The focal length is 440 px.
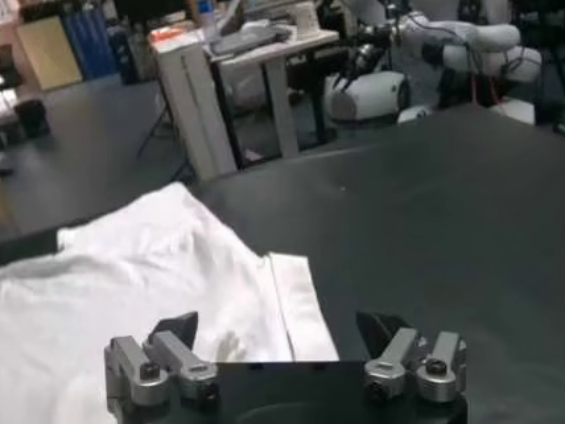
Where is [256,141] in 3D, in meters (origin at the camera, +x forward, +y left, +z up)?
(2.916, 0.178, 0.468)

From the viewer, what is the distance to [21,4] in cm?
590.5

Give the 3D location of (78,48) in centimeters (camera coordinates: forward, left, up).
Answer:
(645.0, 311.7, 249.6)

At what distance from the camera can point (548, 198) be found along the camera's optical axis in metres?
0.396

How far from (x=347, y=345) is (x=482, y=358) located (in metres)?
0.082

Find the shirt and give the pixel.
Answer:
(58, 332)

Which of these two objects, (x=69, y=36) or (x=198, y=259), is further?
(x=69, y=36)

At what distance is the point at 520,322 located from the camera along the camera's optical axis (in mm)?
287

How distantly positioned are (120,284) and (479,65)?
161.7cm

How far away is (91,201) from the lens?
2.702m

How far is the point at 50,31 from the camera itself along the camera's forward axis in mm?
6205

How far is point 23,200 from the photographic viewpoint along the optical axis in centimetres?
297.5

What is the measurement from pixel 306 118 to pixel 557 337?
9.622 ft

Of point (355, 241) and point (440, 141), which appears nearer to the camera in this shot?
point (355, 241)

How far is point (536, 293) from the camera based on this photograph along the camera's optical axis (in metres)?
0.306

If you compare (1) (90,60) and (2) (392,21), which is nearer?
(2) (392,21)

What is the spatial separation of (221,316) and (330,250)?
11.6 centimetres

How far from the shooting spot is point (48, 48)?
6317 millimetres
